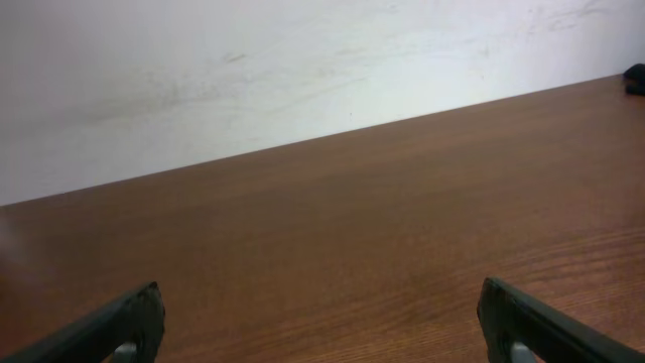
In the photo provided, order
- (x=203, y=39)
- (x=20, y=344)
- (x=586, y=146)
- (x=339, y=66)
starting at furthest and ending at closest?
(x=339, y=66) → (x=203, y=39) → (x=586, y=146) → (x=20, y=344)

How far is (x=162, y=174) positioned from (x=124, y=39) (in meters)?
0.229

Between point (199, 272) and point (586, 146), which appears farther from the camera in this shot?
point (586, 146)

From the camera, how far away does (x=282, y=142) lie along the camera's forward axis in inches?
24.52

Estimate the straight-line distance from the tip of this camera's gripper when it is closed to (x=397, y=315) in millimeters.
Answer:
208

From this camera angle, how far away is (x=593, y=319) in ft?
0.811

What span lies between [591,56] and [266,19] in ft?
2.086

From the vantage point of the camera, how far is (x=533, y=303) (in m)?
0.075

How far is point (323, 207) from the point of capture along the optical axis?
430 millimetres

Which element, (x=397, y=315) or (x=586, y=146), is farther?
(x=586, y=146)

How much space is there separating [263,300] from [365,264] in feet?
0.348

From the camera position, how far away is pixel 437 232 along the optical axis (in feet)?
1.165

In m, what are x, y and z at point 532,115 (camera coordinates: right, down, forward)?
(0.363, -0.116, 0.564)

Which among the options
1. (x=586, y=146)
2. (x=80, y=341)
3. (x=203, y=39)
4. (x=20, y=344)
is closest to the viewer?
(x=80, y=341)

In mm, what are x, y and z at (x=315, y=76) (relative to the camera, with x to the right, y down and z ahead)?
(-14, -186, 574)

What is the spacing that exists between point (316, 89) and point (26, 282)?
0.491 m

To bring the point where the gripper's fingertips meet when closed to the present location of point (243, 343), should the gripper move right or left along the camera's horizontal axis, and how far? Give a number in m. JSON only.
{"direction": "left", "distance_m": 0.068}

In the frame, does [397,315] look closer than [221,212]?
Yes

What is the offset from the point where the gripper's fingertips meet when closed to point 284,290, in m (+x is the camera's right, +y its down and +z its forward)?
(-0.037, 0.072, 0.224)

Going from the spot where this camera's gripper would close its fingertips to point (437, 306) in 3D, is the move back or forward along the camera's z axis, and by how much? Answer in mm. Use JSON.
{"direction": "forward", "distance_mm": 183}

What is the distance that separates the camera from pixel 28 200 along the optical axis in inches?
23.42

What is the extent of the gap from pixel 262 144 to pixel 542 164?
0.450m

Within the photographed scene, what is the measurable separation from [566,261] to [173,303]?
378 mm

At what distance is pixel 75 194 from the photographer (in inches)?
23.18

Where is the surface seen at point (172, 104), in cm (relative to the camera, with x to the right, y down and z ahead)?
(-25.7, -13.3, 55.5)

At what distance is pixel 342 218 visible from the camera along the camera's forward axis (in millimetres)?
405

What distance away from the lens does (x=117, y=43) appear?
0.498m
